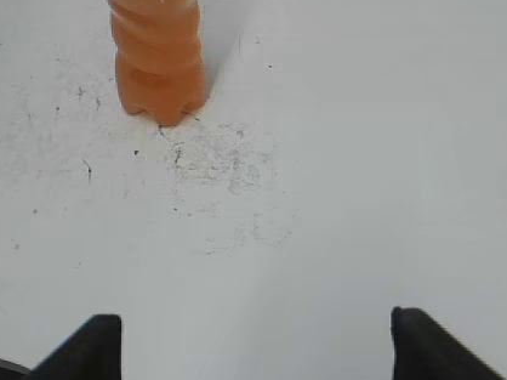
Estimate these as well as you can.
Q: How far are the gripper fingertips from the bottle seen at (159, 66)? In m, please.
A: 0.275 meters
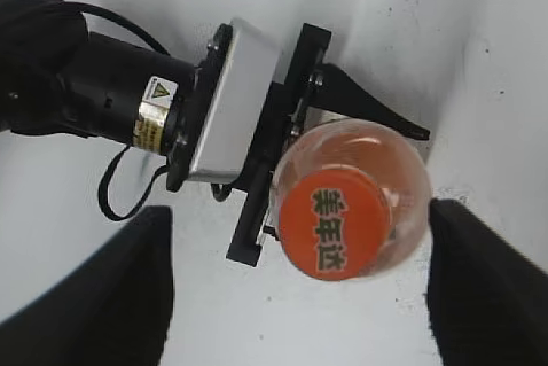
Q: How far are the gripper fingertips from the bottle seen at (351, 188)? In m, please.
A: 0.037 meters
